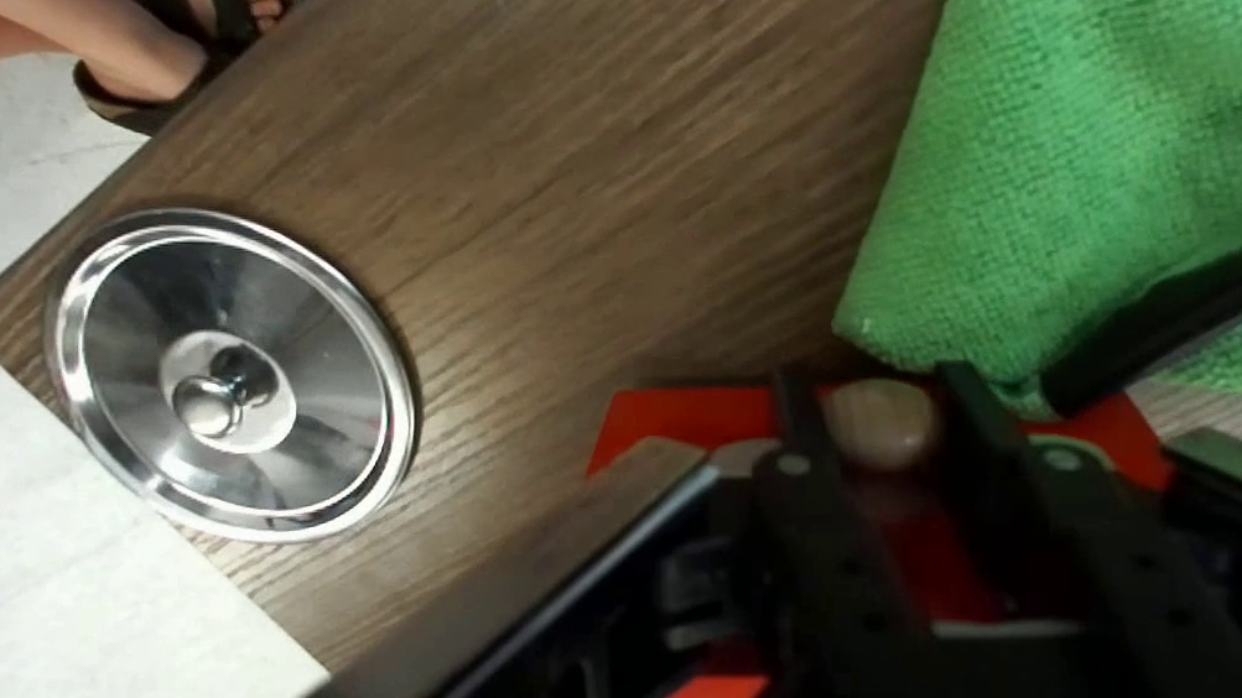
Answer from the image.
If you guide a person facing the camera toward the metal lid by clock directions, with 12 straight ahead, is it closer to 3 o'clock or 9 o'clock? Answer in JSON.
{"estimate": "3 o'clock"}
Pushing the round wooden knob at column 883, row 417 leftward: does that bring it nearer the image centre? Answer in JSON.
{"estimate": "yes"}
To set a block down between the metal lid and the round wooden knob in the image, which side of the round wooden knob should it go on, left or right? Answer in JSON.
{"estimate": "left"}
